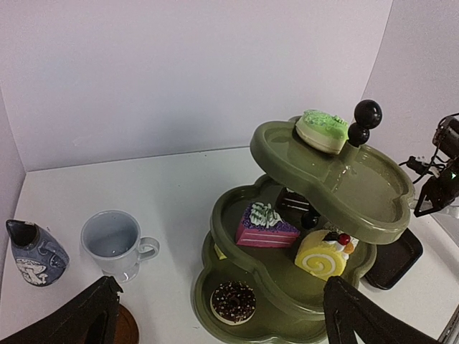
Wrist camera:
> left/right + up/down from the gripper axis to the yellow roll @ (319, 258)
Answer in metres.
Right by 0.107 metres, down by 0.107 metres
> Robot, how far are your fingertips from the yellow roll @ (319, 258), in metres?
0.191 metres
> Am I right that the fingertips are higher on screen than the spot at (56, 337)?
Yes
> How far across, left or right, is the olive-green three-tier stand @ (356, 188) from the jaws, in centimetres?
Right by 13.1 centimetres
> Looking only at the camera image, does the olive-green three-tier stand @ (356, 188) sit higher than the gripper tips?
Yes
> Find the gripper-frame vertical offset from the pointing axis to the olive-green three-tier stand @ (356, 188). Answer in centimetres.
Down by 2.2 centimetres
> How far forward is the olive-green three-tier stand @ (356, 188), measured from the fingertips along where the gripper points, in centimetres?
12.6 centimetres
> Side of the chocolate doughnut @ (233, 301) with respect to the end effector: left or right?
Right
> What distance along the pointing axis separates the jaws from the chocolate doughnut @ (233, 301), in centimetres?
14.0 centimetres
